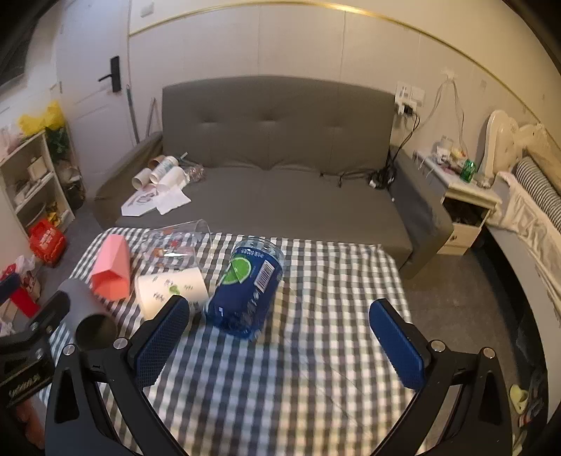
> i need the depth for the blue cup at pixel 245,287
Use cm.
21.5 centimeters.
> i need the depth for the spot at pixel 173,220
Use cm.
70.1 centimeters.
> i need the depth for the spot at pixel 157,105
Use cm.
91.8 centimeters.
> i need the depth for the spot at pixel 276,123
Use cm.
88.9 centimeters.
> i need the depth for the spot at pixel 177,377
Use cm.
18.7 centimeters.
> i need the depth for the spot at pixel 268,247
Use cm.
26.4 centimeters.
